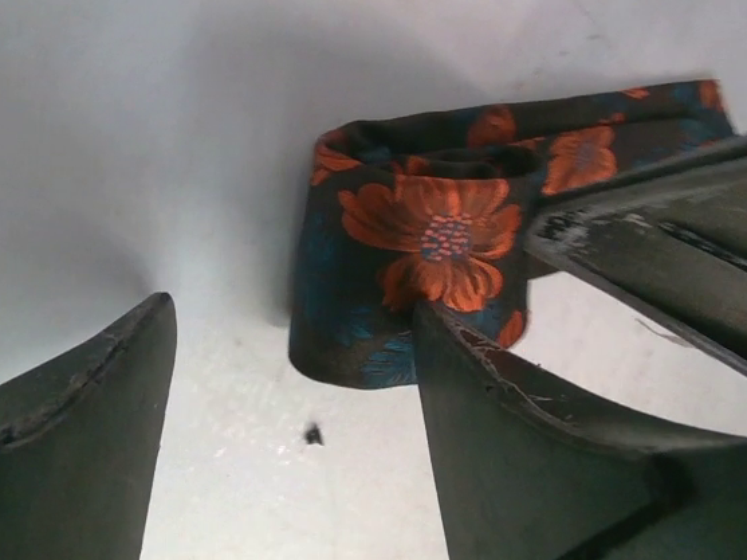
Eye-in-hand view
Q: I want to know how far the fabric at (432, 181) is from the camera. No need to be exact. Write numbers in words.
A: Fourteen centimetres.
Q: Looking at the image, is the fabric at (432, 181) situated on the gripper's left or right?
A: Right.
